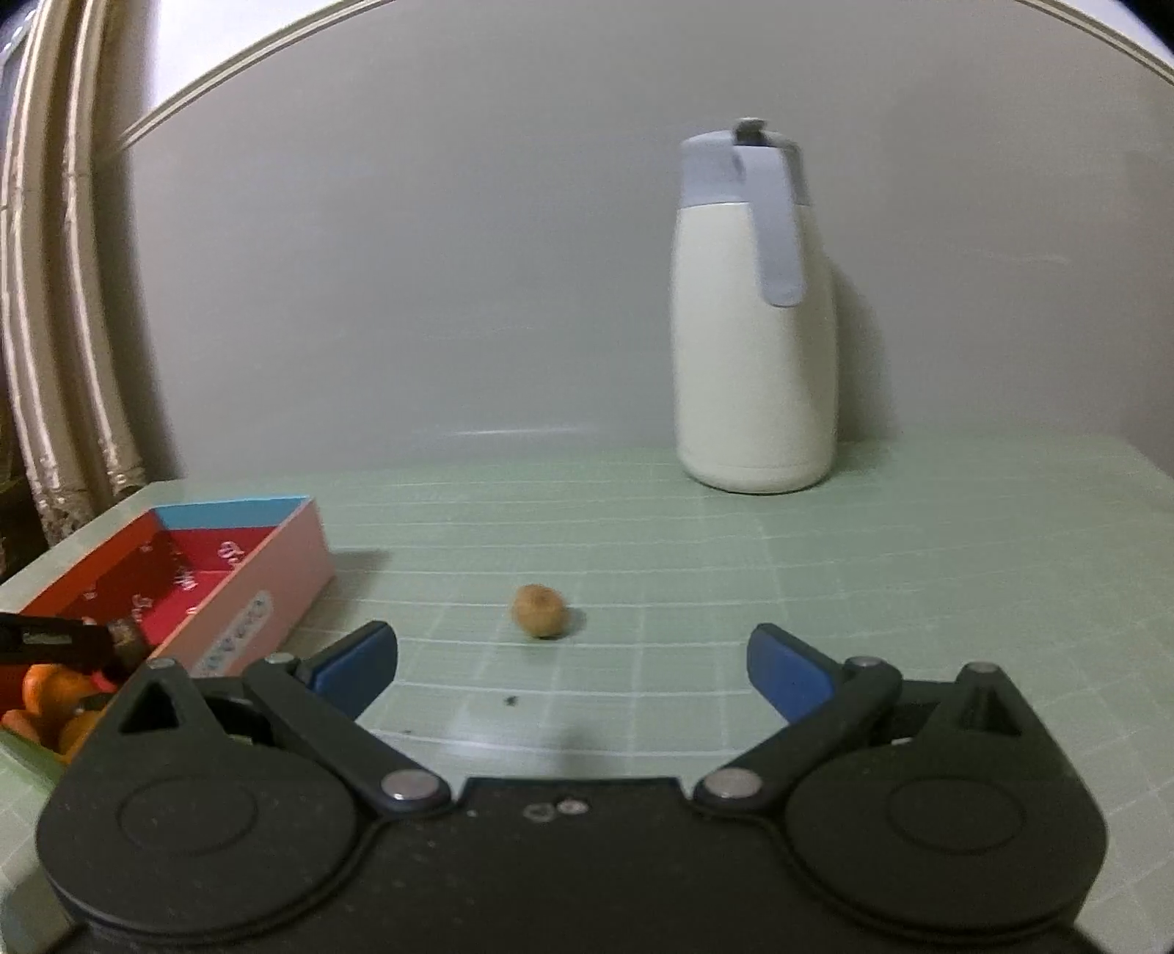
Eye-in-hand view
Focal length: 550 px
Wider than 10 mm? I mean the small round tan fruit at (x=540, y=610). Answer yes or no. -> yes
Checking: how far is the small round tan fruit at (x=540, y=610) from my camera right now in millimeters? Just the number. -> 260
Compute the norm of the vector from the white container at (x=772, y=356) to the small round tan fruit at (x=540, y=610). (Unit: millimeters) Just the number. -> 227
